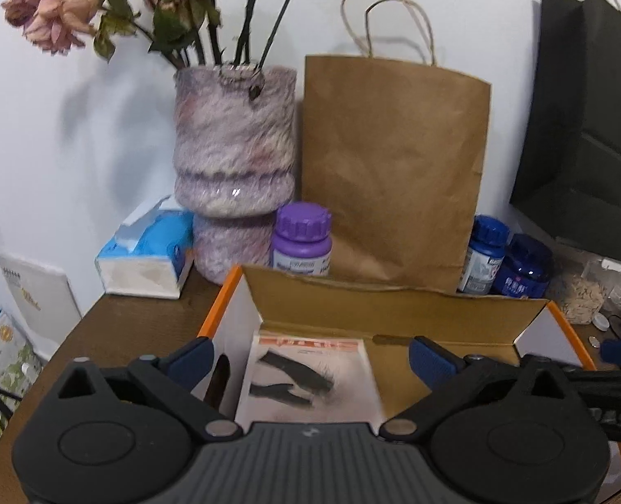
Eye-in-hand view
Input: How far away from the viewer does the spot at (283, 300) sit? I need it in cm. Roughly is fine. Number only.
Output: 28
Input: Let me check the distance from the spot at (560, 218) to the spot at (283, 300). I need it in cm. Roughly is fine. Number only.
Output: 31
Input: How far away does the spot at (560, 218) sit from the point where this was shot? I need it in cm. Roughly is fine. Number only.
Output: 25
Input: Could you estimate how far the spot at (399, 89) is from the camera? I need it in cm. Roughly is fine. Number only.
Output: 26
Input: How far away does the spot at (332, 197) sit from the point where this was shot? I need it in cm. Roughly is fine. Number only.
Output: 33
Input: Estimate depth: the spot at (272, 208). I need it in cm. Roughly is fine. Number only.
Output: 30
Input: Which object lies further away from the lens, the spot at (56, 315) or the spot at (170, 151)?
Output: spot at (56, 315)
